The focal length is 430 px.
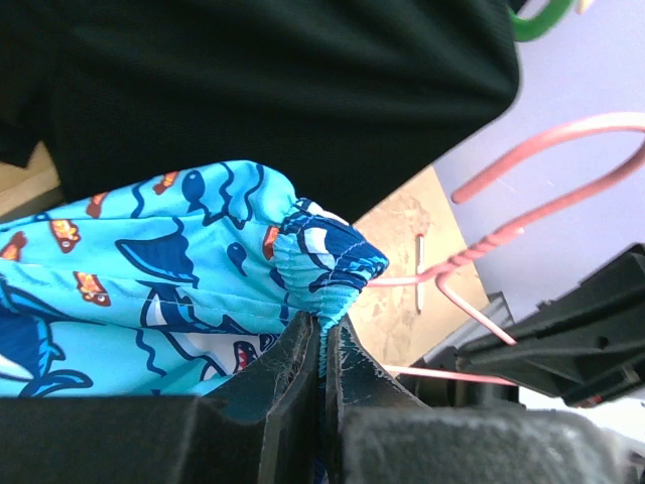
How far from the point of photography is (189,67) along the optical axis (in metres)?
0.196

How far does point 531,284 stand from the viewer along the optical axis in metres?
0.750

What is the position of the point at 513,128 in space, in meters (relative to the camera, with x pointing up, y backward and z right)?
(0.189, -0.704, 0.319)

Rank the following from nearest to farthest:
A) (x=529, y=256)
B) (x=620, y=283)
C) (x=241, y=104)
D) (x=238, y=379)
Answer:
(x=238, y=379)
(x=241, y=104)
(x=620, y=283)
(x=529, y=256)

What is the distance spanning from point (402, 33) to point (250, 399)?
0.127m

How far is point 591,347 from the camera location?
241 millimetres

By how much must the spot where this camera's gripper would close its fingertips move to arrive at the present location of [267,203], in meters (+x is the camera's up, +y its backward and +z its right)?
(0.041, -0.014, -0.021)

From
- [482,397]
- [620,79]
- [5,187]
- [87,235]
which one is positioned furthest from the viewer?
[620,79]

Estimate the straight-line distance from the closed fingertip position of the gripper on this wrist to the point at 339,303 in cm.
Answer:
2.5

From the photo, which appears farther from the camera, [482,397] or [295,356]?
[482,397]

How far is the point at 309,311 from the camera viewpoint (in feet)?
0.439

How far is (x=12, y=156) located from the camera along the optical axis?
38.7 cm

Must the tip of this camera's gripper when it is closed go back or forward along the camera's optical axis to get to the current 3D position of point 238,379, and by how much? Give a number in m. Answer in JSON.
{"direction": "back", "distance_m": 0.062}

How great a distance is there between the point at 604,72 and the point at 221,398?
2.353ft

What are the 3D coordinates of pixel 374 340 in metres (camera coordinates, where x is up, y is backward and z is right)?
(-0.135, -0.591, 0.072)

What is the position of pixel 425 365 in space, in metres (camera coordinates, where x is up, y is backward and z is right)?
(-0.184, -0.634, 0.154)

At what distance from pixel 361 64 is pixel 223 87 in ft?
0.228

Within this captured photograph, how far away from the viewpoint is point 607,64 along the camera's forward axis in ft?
1.923

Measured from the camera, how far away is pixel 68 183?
0.340 meters

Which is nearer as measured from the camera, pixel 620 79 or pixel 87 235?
pixel 87 235

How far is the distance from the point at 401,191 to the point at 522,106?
0.238 m

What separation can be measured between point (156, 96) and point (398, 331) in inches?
19.33

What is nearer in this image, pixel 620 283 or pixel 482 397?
pixel 620 283

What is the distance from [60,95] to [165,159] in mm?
71

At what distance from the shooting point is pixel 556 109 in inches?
25.53

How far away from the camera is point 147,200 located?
0.589ft

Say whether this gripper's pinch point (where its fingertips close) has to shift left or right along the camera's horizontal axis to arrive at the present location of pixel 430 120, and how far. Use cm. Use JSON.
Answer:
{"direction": "right", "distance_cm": 4.2}
